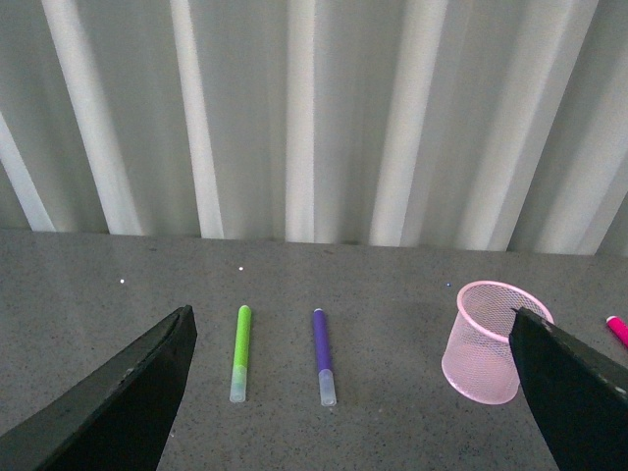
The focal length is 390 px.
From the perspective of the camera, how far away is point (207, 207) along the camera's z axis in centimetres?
63.2

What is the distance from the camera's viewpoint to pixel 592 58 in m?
0.54

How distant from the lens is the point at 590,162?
1.945 ft

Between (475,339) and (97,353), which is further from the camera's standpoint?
(97,353)

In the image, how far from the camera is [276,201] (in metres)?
0.68

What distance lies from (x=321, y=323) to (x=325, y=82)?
0.32 m

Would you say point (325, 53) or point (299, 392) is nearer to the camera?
point (299, 392)

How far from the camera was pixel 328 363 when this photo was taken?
0.43 m

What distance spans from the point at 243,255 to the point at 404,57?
37.1cm

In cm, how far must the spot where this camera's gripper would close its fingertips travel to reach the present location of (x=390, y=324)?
42.2

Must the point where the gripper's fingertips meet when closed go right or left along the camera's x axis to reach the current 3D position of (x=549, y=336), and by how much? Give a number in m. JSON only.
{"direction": "right", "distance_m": 0.043}

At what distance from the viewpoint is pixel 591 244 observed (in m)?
0.68

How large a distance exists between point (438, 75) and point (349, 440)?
0.46m

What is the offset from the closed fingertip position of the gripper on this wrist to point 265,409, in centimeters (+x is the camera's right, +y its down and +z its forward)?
(-5.7, 14.7, 28.7)

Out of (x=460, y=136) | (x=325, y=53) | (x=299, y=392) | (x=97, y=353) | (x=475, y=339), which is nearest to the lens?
(x=475, y=339)

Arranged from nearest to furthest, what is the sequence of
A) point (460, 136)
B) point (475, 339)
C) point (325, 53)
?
point (475, 339)
point (325, 53)
point (460, 136)

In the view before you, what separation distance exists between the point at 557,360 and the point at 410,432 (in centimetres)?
33.4

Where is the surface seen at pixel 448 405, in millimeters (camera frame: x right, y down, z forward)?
(140, 170, 402)

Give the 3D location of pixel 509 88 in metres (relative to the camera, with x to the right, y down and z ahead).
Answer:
(0.276, -0.214, 0.546)

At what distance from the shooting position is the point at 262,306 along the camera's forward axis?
522mm

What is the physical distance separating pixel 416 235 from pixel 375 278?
0.453 ft

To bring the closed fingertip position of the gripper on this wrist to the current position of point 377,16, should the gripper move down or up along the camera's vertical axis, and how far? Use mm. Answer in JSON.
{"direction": "up", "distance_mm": 315}

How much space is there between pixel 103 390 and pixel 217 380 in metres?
0.38

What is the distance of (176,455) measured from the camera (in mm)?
344

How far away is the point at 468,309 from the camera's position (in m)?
0.41

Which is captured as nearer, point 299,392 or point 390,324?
point 299,392

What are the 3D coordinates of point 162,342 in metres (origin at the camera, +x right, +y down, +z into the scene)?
(-0.032, 0.021, 0.082)
